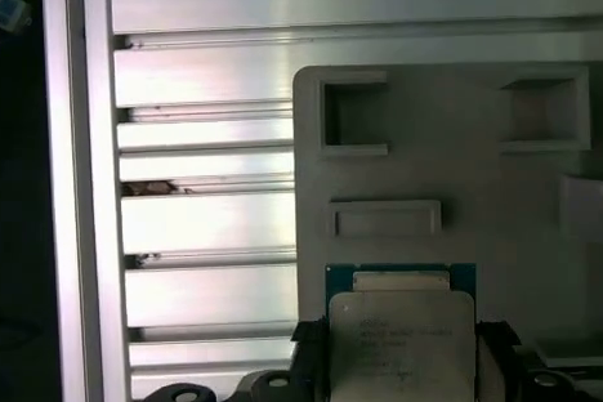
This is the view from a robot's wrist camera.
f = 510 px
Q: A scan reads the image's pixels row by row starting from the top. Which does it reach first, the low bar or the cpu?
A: the low bar
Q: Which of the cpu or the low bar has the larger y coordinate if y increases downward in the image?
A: the cpu
